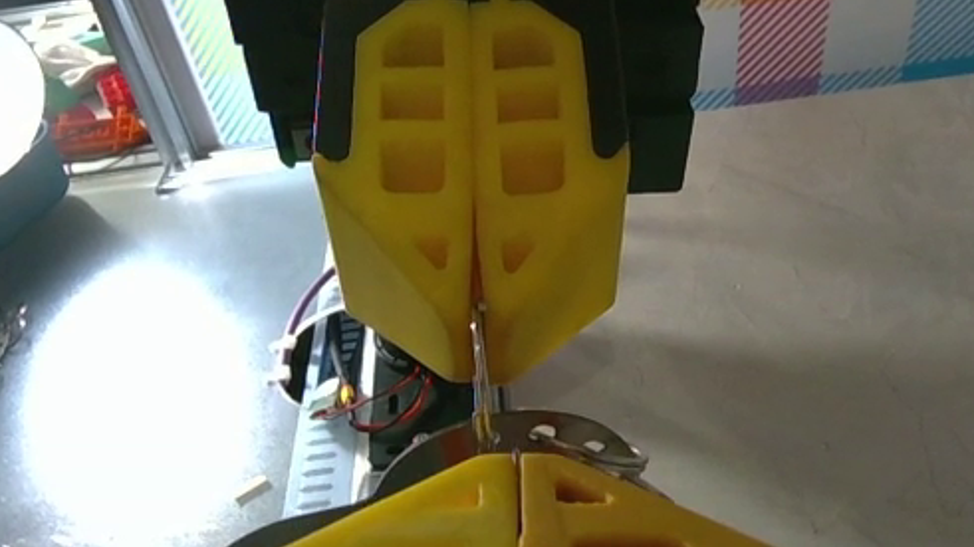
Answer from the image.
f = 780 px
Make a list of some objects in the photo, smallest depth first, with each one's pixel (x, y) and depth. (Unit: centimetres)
1. red plastic object: [76, 137]; 81.9 cm
2. red plastic object: [114, 90]; 86.3 cm

